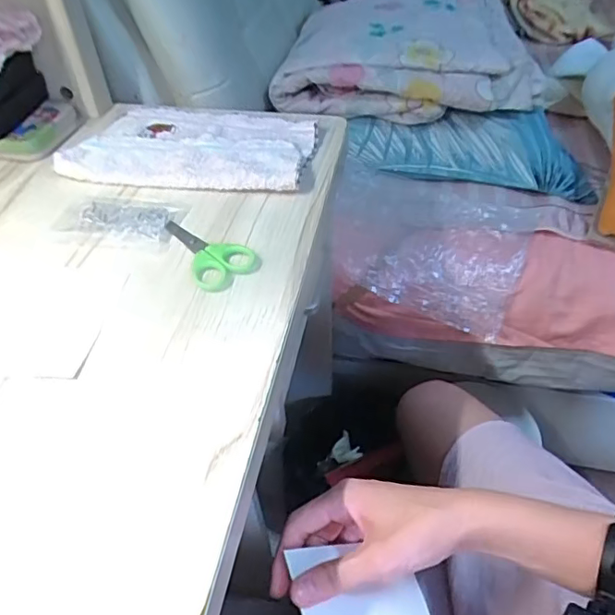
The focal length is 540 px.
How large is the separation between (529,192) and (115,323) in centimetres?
66.6

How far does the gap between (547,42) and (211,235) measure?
131.3 centimetres

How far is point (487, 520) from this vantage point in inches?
13.14

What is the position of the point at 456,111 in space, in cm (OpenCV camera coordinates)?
(22.7, -29.8, 81.7)

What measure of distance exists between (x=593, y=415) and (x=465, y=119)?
22.03 inches

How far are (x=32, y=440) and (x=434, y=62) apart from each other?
733 mm

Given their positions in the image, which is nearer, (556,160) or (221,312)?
(221,312)

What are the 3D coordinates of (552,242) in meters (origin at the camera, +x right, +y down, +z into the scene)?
(0.340, -0.090, 0.745)

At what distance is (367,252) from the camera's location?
2.389 feet

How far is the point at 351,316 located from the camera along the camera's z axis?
773mm

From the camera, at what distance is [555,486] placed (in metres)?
0.49

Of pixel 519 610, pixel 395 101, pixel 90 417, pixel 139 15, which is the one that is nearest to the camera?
pixel 90 417

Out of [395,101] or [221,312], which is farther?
[395,101]

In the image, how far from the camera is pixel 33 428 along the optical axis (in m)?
0.33

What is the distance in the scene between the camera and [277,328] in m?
0.37

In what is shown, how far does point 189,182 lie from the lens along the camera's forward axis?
48.2cm

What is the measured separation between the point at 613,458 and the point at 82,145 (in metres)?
1.05

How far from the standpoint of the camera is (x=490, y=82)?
2.660ft

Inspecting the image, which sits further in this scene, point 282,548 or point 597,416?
point 597,416

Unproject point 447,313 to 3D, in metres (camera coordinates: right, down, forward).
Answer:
(0.188, 0.008, 0.723)

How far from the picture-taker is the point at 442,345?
766 millimetres

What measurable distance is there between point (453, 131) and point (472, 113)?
3.7cm

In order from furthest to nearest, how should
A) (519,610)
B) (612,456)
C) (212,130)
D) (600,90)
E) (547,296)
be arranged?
(612,456), (600,90), (547,296), (212,130), (519,610)
